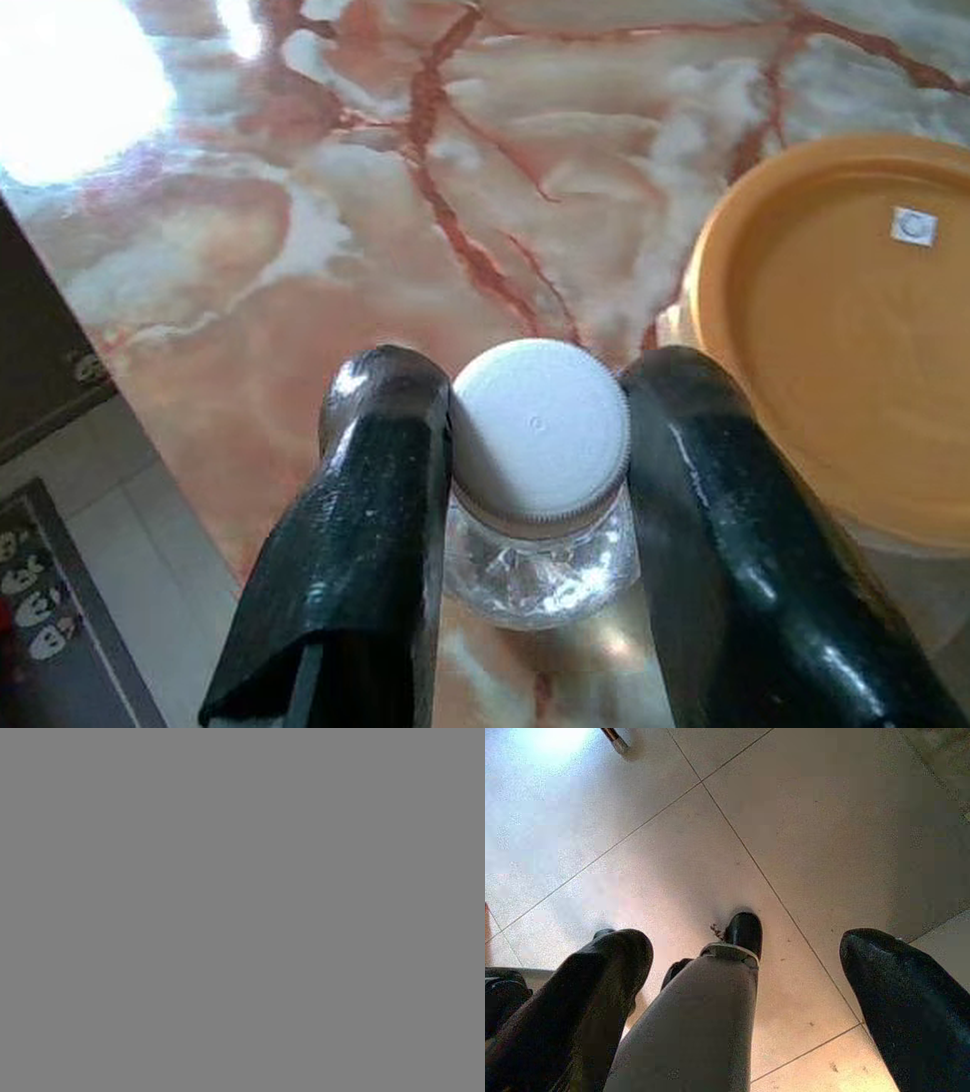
- depth of pixel (506, 162)
A) 0.059 meters
B) 0.263 meters
C) 0.124 meters
- B
- Depth order question: does pixel (84, 387) come after pixel (184, 303) going away from the camera?
A) No
B) Yes
- B
- Which sits further from the lens, pixel (43, 551) or pixel (48, 124)?
A) pixel (48, 124)
B) pixel (43, 551)
- B
- So how far away from us is pixel (766, 278) in this picture?
A) 0.087 meters
B) 0.187 meters
C) 0.041 meters
- B
- Pixel (48, 124) and pixel (84, 387): distance?
A) 0.478 meters
B) 0.267 meters
C) 0.857 meters
D) 1.537 meters
- C
